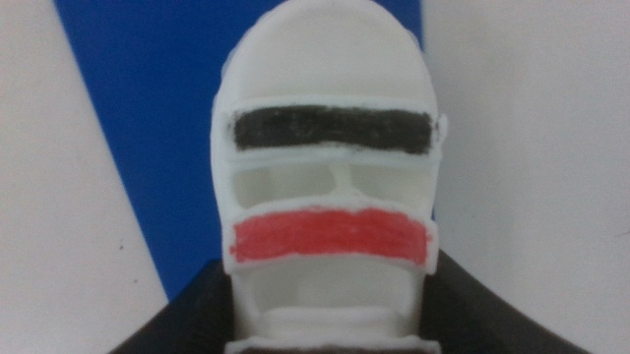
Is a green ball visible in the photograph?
No, it is not.
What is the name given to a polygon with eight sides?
An octagon
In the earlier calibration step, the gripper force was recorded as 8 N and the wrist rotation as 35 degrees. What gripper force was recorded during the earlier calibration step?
8 N
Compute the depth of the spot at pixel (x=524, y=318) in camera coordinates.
0.084 m
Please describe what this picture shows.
The picture shows a white, rounded object with a black band and a red band, in front of a blue area on a pale surface, with dark shapes at the bottom edge.
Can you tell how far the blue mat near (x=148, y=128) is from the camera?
0.125 m
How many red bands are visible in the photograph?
There is one red band.
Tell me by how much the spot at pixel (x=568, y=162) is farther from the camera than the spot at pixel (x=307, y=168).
0.070 m
